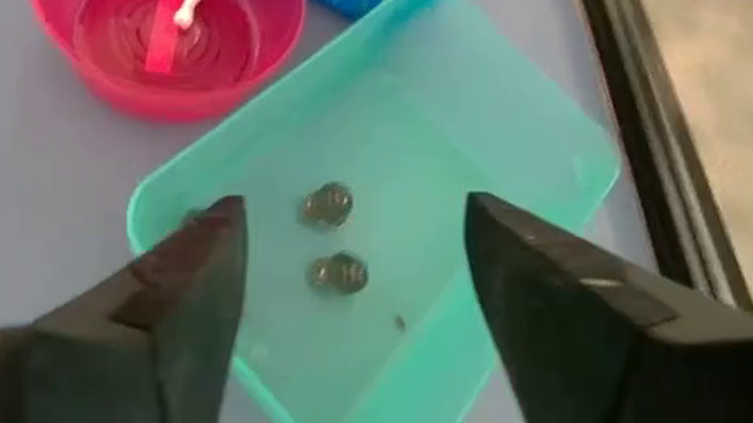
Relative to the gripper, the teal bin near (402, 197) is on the right.
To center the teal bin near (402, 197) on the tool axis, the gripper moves 1.6 in right and 2.8 in down.
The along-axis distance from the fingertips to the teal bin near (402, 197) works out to 6.0 in.
